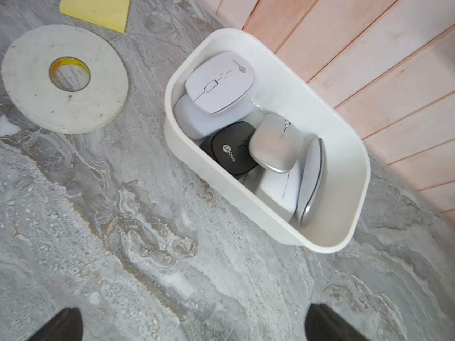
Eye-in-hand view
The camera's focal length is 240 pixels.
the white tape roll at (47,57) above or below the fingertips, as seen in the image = above
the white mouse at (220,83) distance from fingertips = 0.235 metres
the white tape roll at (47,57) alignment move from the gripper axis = left 0.157 metres; up 0.081 metres
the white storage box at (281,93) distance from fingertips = 0.290 metres
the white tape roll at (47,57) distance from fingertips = 0.283 metres
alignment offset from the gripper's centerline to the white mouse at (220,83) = right 0.030 metres; up 0.056 metres
